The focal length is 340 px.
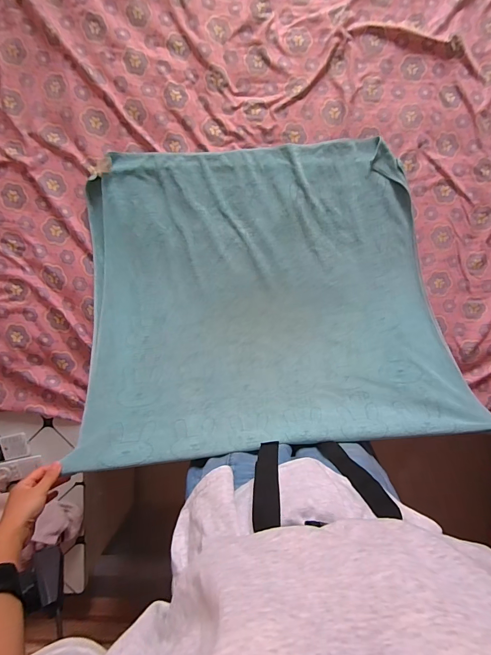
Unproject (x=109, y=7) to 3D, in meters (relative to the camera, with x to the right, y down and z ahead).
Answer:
(-0.278, -0.662, 0.754)

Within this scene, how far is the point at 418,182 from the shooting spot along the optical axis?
2.510 feet

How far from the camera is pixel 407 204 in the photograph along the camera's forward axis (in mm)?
761

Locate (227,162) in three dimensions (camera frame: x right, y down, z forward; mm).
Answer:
(-36, -358, 766)

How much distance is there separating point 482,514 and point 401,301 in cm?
105.0

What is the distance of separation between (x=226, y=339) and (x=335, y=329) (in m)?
0.24

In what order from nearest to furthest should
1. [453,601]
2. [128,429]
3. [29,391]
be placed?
[453,601], [128,429], [29,391]

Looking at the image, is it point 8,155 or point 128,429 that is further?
point 8,155

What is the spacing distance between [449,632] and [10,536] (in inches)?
19.61

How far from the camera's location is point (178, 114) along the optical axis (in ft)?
2.50

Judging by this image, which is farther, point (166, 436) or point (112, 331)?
point (112, 331)

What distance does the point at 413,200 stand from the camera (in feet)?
2.51

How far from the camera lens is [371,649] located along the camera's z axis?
16.7 cm

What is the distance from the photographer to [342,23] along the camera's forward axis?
0.74 meters

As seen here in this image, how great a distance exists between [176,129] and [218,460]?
0.69 meters

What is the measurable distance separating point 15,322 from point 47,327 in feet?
0.20

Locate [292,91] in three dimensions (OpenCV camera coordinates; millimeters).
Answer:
(104, -508, 758)

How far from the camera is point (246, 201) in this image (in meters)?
0.77

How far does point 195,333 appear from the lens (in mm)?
757

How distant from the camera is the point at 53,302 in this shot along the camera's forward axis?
78.0 centimetres

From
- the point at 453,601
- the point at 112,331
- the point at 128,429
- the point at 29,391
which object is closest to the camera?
the point at 453,601

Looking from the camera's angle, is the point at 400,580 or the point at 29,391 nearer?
the point at 400,580

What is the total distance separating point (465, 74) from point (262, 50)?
1.463 feet
